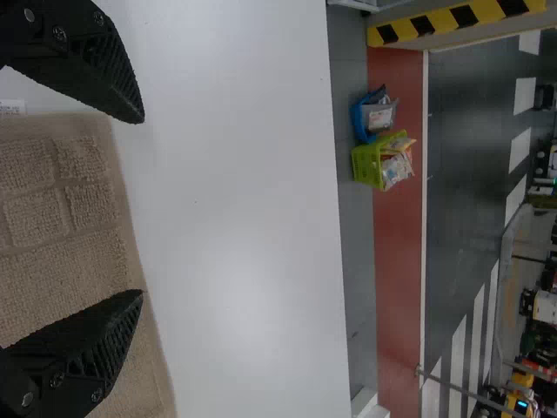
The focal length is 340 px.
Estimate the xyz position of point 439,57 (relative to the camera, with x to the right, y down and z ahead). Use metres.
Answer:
(1.320, -1.205, 2.762)

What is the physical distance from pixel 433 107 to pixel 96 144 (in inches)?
118.85

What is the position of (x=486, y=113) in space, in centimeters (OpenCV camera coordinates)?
(247.8, -109.6, 403.3)

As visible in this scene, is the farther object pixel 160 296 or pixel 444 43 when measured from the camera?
pixel 444 43

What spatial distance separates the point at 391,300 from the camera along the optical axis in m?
2.574

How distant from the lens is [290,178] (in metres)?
0.338

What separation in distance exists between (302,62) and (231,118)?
107 millimetres

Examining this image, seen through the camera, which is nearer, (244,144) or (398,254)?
(244,144)

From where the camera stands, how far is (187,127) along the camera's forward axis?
9.86 inches

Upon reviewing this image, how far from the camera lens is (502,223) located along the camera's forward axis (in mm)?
5580

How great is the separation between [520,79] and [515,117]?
62.1 centimetres

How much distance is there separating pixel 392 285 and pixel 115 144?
261.0cm

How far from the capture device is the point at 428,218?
117.55 inches

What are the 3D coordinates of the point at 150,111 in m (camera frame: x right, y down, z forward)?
(-0.085, -0.064, 0.229)

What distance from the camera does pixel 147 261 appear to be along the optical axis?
0.240 metres

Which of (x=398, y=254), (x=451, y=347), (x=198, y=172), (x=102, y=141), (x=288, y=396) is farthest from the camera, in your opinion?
(x=451, y=347)

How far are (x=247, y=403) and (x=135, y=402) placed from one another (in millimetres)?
128

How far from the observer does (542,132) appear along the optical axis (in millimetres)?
8104

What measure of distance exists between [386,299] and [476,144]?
242.3cm

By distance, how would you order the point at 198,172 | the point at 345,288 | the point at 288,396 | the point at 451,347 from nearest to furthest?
the point at 198,172 < the point at 288,396 < the point at 345,288 < the point at 451,347

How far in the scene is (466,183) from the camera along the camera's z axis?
12.378 feet

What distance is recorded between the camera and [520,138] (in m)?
5.981

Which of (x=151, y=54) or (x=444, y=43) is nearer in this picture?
(x=151, y=54)
